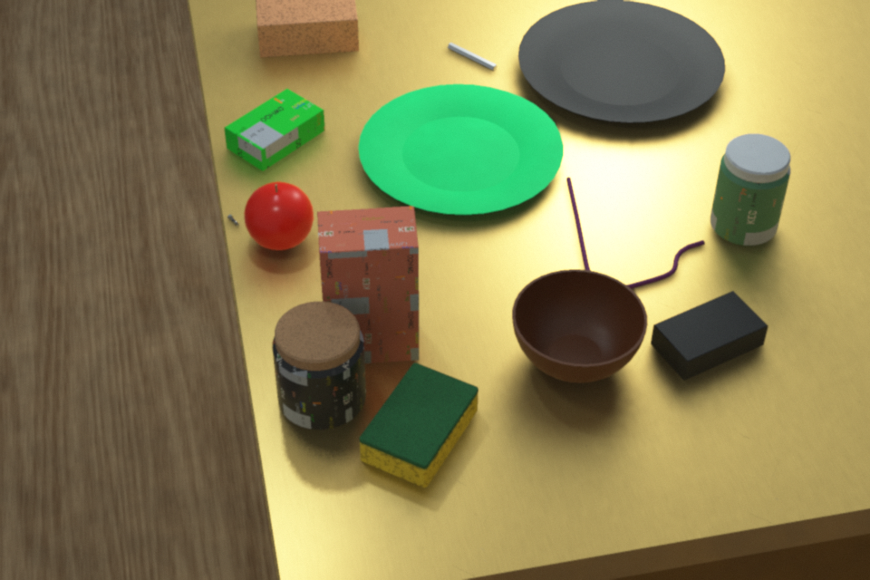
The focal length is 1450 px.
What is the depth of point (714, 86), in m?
1.822
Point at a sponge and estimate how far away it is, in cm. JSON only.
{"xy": [419, 424], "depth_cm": 141.0}
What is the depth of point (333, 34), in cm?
188.3
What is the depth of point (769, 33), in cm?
194.0
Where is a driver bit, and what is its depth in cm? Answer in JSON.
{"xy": [472, 56], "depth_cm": 188.6}
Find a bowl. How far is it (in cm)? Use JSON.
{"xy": [578, 324], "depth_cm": 154.4}
